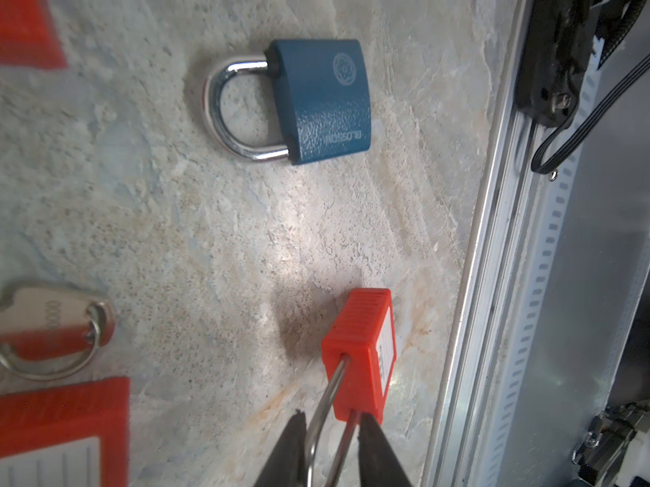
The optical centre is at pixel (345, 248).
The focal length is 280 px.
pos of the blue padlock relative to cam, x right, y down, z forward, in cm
(-0.6, -6.4, 9.8)
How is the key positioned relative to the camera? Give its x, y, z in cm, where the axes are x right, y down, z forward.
(-8.4, 1.5, 8.1)
